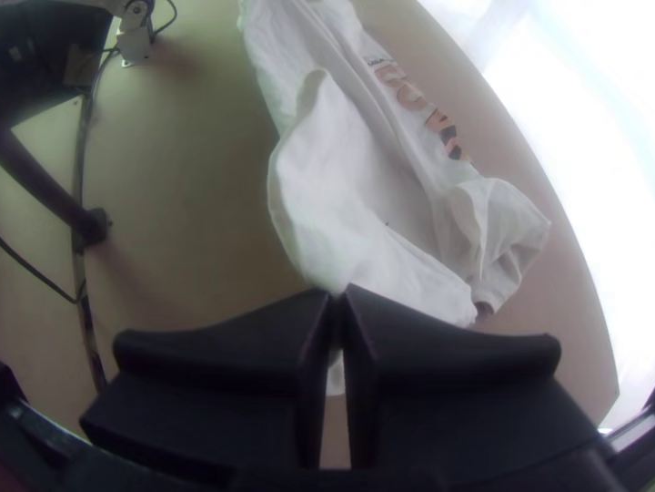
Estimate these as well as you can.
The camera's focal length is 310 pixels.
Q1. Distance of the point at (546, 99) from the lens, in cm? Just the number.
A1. 59.3

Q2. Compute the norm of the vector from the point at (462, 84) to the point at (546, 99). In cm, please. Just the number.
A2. 31.0

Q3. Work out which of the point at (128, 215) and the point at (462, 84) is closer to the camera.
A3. point at (128, 215)

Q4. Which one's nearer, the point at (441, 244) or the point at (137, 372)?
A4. point at (137, 372)

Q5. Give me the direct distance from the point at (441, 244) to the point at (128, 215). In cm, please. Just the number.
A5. 38.1

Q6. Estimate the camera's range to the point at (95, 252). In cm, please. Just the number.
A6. 30.0

